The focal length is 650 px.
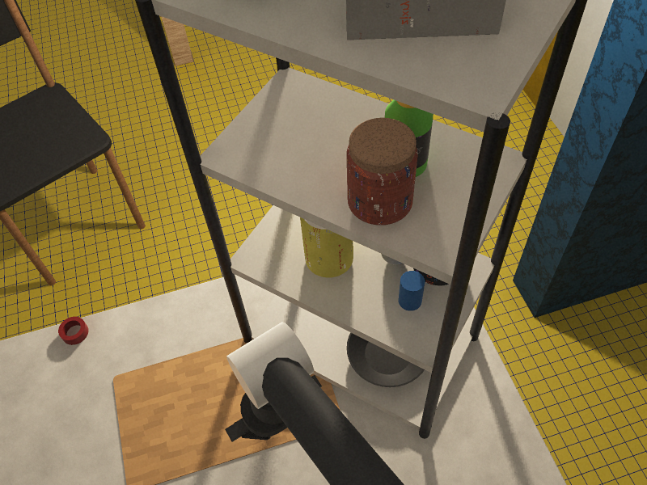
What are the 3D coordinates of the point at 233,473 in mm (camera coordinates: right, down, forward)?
(-143, 367, 1035)

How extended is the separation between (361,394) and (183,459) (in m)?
0.307

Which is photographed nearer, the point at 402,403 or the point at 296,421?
the point at 296,421

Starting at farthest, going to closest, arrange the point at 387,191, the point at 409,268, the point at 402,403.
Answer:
the point at 402,403 > the point at 409,268 > the point at 387,191

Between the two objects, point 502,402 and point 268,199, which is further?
point 502,402

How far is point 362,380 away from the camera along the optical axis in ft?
3.596

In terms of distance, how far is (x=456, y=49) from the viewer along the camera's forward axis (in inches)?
21.22

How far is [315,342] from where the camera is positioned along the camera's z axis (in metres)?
1.141

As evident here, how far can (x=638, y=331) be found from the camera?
214.9 cm

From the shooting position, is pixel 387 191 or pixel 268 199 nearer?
pixel 387 191

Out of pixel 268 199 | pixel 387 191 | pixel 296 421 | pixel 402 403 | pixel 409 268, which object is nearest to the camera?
pixel 296 421

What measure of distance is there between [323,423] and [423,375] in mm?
592

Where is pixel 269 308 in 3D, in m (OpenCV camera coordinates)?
(-0.098, 0.120, 1.185)

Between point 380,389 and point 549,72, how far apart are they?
0.609 metres

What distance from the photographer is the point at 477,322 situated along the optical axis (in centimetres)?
109.2

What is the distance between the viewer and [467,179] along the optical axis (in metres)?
0.752

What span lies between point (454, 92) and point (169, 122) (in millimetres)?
2472

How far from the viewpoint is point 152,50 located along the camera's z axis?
64.5 cm

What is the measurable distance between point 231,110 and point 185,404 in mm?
1951

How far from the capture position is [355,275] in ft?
3.118

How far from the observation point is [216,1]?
593 millimetres

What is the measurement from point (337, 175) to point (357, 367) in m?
0.434

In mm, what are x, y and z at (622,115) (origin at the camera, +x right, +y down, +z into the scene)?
(665, -282, 1450)
